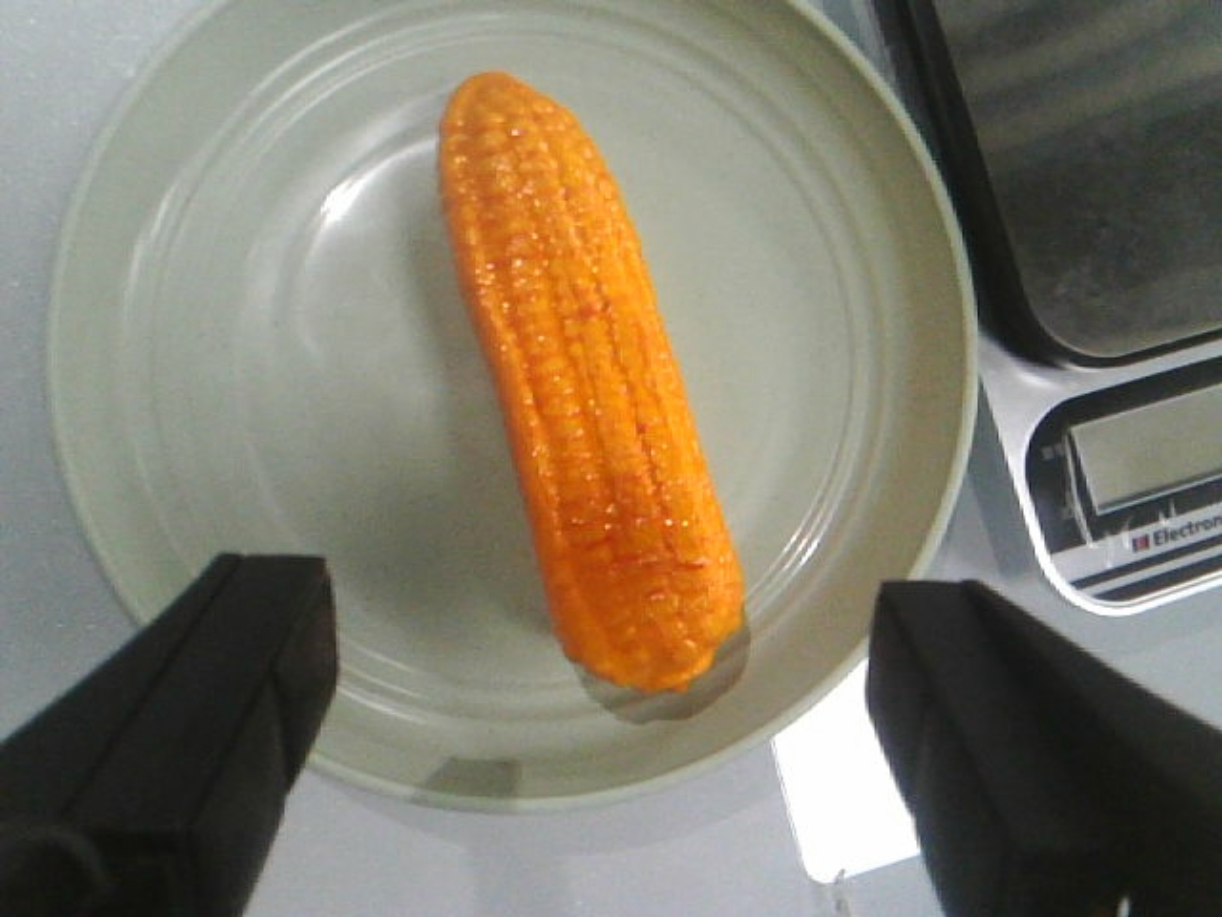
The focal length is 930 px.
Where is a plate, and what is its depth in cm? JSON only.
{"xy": [270, 381], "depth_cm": 21.3}
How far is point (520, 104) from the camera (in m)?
0.200
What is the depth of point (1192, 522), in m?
0.223
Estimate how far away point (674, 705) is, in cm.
20.6
